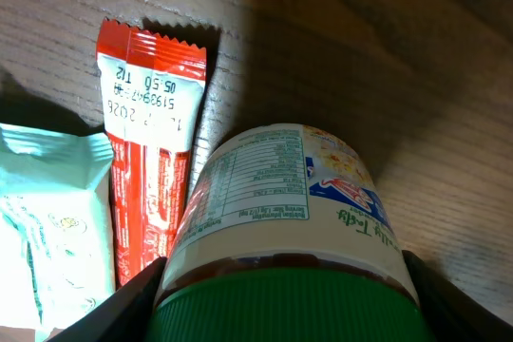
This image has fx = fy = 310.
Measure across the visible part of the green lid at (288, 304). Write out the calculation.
True size: about 5.5 cm
Edge pixels: (161, 304), (414, 305)
Size in pixels = sqrt((414 - 161)^2 + (305 - 304)^2) = 253 px
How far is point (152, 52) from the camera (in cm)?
8.9
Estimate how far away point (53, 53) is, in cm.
9.5
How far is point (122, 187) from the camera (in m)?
0.112
